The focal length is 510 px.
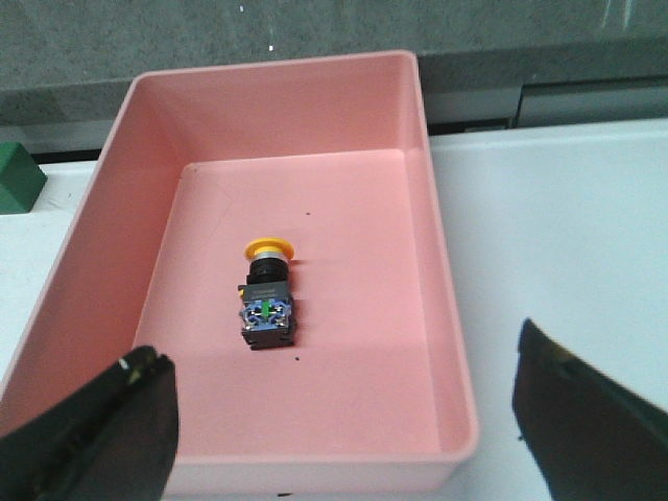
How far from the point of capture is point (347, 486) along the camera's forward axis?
274mm

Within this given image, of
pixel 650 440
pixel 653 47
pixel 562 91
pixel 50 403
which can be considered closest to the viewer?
pixel 650 440

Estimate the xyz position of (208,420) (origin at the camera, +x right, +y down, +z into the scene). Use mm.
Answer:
(-81, 120, 340)

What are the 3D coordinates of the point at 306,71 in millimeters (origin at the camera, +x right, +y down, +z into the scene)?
(-20, -137, 425)

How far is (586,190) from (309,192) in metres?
0.235

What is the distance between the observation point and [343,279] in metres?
0.403

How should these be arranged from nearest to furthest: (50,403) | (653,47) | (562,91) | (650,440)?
(650,440)
(50,403)
(653,47)
(562,91)

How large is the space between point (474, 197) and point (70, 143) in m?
0.397

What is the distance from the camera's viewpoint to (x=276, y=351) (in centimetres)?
36.9

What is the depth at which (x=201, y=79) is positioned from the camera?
43.3 cm

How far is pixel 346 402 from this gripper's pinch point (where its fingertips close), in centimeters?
23.4

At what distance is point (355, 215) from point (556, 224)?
163 mm

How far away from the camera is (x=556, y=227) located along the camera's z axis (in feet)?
1.358

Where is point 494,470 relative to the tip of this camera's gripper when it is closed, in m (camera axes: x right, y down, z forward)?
(0.094, 0.105, 0.190)

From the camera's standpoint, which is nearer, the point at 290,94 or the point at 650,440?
the point at 650,440

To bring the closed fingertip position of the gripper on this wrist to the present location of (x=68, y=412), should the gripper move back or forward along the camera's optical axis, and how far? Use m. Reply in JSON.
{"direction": "back", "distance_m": 0.032}

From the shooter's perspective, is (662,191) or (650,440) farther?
(662,191)

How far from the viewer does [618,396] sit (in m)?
0.084

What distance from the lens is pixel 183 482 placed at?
0.897 feet

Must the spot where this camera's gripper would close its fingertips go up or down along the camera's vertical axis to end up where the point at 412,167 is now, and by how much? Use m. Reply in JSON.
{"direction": "up", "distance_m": 0.090}

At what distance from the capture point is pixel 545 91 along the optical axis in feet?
1.533

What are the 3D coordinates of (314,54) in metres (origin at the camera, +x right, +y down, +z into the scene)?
(-0.014, -0.159, 0.447)

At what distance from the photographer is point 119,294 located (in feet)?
1.224

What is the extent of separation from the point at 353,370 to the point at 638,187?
0.285 m

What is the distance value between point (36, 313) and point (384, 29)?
0.354 metres

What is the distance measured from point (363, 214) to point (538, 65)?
0.190 metres

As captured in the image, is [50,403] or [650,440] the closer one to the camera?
[650,440]
